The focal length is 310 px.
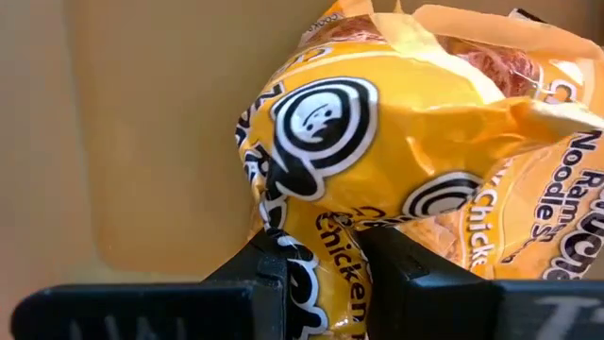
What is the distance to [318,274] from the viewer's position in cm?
7.4

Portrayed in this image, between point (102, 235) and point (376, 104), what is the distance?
0.160 meters

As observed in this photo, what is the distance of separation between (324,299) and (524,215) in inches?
3.36

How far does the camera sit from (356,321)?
76 mm

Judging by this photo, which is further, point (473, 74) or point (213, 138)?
point (213, 138)

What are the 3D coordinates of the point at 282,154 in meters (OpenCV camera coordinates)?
(-0.004, -0.003, 0.067)

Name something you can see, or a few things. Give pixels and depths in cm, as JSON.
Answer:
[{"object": "crinkly yellow packet", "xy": [378, 161], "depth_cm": 6.4}]

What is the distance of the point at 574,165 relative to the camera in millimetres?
110

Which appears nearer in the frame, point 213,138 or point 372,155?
point 372,155

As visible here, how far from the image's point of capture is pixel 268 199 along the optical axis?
0.072 metres

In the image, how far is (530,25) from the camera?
9.4cm

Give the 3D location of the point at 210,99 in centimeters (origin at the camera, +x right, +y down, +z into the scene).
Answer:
(-4.0, -3.1, 13.9)

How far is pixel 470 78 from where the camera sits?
66 mm

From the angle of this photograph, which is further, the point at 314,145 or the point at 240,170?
the point at 240,170

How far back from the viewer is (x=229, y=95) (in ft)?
0.454

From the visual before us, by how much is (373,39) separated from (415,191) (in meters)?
0.040

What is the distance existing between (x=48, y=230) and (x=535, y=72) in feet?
0.721

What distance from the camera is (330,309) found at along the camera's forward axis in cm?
7.5
